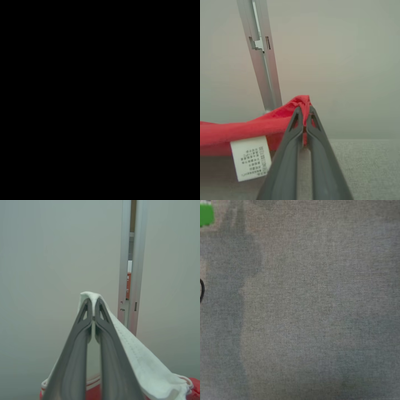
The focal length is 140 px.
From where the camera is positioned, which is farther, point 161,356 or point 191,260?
point 161,356

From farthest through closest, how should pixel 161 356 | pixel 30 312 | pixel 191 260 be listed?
pixel 161 356
pixel 191 260
pixel 30 312

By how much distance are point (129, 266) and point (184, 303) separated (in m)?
0.271

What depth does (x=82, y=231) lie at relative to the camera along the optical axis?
0.438 metres

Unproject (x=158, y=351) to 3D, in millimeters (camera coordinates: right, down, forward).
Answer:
(244, 214, 588)

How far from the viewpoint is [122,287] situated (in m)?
0.507

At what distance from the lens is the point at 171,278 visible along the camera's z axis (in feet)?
1.723

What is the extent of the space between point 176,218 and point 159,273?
0.652ft

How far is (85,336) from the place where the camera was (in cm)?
7.3

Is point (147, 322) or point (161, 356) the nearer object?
point (147, 322)

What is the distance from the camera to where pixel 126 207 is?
443mm

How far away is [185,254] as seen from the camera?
51.5 cm

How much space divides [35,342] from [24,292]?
0.193 meters

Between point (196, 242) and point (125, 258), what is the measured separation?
0.280 metres

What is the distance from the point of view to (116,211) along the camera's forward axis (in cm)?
44.2

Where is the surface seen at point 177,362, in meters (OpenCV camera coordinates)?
(0.337, 0.274, 0.619)

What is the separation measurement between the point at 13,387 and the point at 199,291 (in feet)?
2.758

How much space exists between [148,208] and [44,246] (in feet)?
1.229

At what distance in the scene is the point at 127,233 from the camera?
18.36 inches

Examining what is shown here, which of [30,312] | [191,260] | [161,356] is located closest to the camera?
[30,312]

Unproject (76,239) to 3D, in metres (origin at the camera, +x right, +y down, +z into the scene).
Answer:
(-0.078, -0.204, 0.439)

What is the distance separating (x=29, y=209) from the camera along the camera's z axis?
39.3 cm

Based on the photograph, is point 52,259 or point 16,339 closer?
point 52,259
